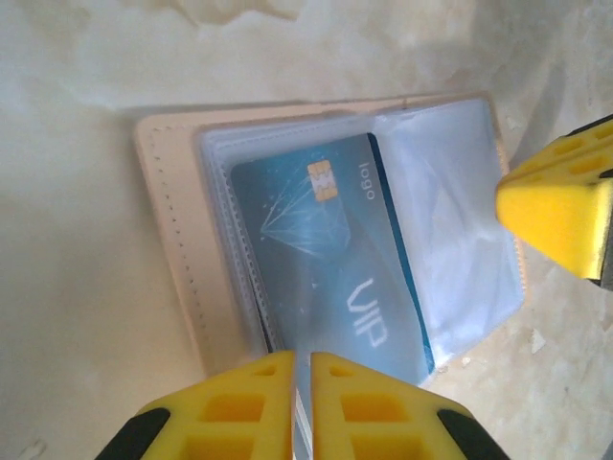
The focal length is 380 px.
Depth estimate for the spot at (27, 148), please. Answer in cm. The depth is 8.0 cm.
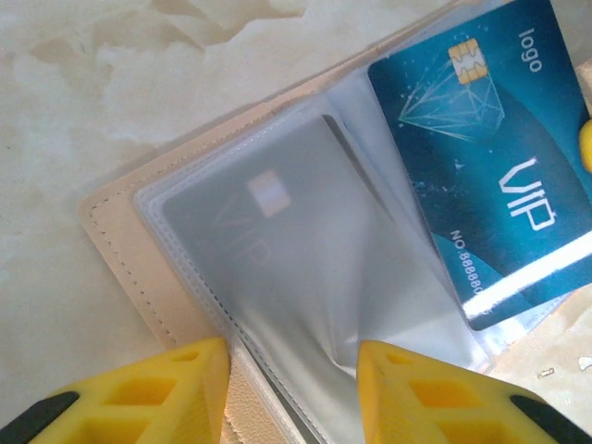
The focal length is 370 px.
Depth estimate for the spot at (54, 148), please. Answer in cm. The depth is 9.7 cm.
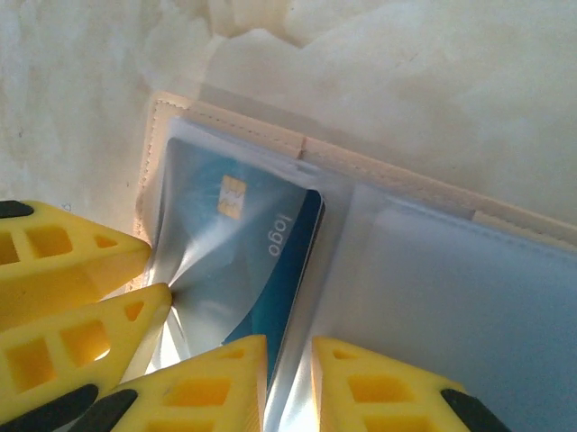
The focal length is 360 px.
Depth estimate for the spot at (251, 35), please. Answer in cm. The depth is 10.6 cm.
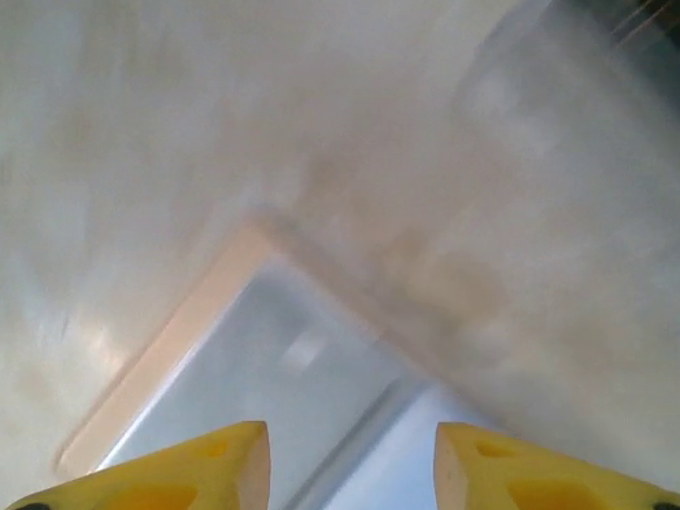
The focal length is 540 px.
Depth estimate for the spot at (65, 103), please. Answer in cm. The depth is 18.9 cm.
